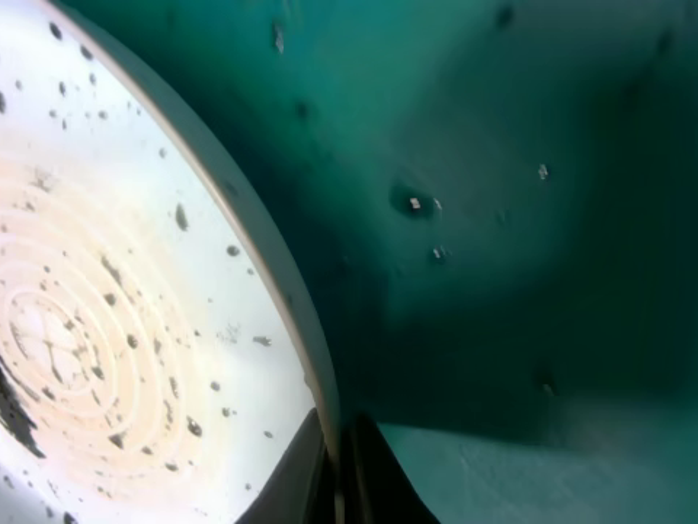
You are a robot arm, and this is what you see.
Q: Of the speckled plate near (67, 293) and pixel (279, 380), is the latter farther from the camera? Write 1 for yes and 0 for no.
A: 0
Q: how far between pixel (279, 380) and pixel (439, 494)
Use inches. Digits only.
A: 1.6
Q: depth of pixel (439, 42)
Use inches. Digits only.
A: 3.0
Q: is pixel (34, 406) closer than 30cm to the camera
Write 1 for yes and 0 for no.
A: 1
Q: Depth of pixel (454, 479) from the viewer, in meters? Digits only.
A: 0.098
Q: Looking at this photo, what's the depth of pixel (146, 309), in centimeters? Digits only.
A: 11.6
